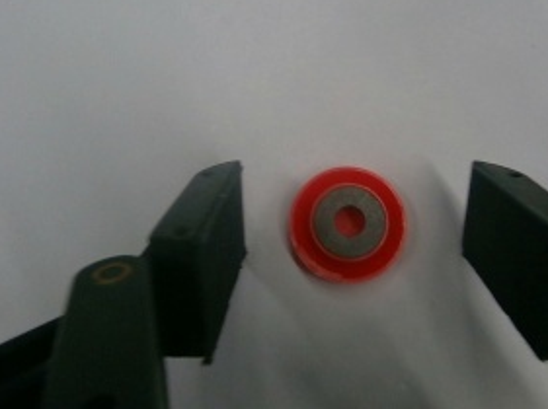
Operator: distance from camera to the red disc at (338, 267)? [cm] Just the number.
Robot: 10.3
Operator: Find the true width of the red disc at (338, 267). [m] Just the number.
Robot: 0.029
